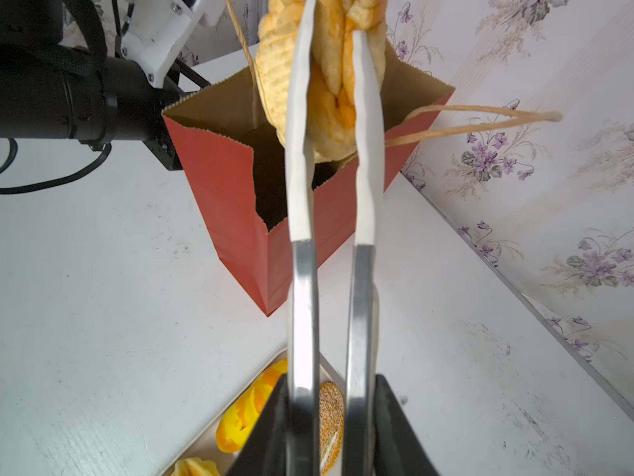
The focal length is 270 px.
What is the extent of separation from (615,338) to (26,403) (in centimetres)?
85.8

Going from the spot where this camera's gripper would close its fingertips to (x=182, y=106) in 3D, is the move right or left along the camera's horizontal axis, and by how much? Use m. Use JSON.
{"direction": "left", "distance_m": 0.099}

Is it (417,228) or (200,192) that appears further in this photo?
(417,228)

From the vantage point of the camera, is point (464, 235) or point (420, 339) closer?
point (420, 339)

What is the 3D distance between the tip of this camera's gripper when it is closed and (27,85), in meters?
0.230

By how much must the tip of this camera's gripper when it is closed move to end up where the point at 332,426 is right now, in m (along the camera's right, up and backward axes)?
(0.014, -0.153, -0.213)

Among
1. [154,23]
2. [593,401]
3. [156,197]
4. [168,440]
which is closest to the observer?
[154,23]

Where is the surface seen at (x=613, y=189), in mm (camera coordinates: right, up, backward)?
(414, 63, -354)

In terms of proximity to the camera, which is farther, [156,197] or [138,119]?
[156,197]

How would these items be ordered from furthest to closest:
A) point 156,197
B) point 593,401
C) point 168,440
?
point 593,401 > point 156,197 > point 168,440

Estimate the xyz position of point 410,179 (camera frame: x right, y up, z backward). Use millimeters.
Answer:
(206, 118, -574)

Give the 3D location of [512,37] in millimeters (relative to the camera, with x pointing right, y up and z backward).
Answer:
(263, 251, -347)

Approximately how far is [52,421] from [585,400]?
2.530 feet

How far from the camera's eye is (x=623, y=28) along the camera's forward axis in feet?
0.905

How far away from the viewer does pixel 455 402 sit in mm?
396

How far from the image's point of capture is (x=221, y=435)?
0.305m

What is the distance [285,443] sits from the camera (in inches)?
3.03

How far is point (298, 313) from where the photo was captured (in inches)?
3.00

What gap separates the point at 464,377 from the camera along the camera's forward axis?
16.29 inches

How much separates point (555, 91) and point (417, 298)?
0.334m

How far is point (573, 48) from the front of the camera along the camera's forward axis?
1.022 feet

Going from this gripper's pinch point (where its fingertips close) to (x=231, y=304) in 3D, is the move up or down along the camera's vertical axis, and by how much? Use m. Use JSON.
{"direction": "down", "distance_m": 0.037}

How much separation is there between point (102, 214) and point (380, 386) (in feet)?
1.493

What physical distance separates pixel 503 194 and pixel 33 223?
2.350 ft

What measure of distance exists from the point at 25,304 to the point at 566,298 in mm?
827

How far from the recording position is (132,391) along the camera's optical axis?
0.325 metres

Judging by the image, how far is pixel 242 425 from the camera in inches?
11.96
